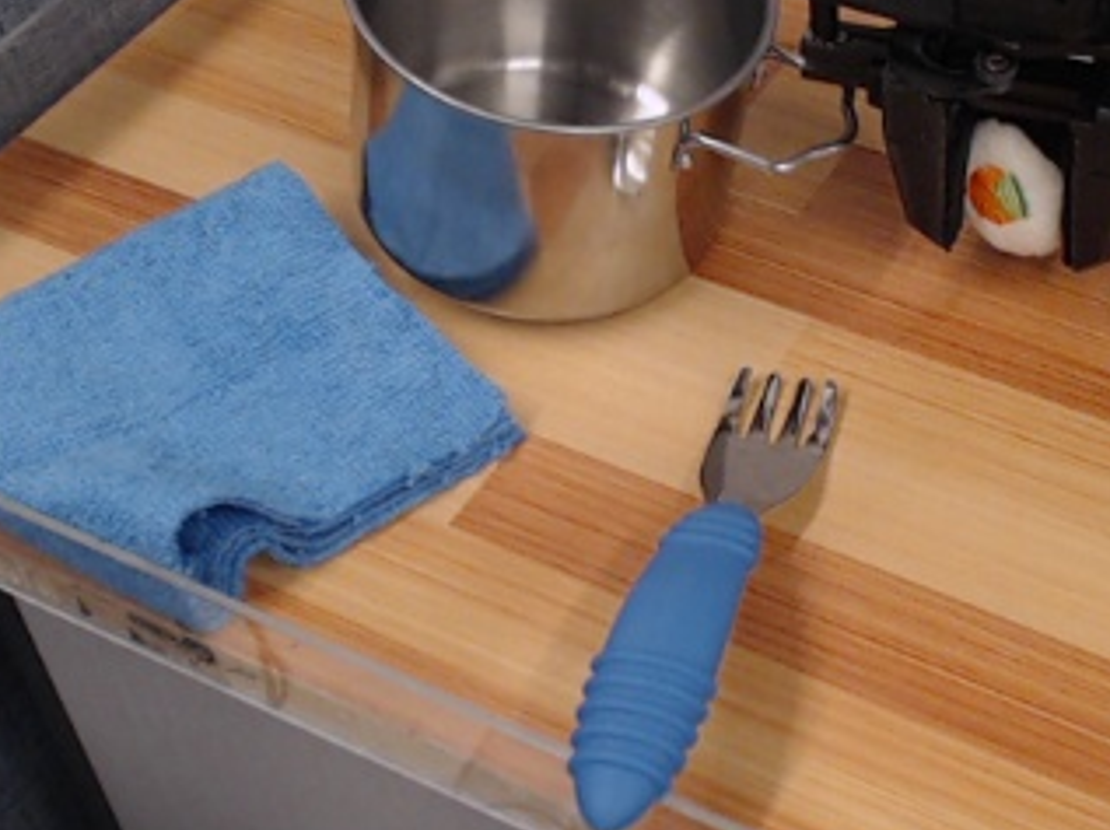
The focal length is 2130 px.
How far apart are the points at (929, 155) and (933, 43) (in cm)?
2.6
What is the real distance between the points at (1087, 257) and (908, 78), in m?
0.06
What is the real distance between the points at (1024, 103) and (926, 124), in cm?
2.2
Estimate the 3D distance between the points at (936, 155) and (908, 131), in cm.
0.9
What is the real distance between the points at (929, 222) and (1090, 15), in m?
0.07
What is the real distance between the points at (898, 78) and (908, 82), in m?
0.002
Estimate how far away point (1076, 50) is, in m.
0.43
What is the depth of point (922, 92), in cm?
45.0
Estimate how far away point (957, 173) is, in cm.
48.4
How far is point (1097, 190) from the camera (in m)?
0.46
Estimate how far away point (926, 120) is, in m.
0.46
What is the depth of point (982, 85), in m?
0.46
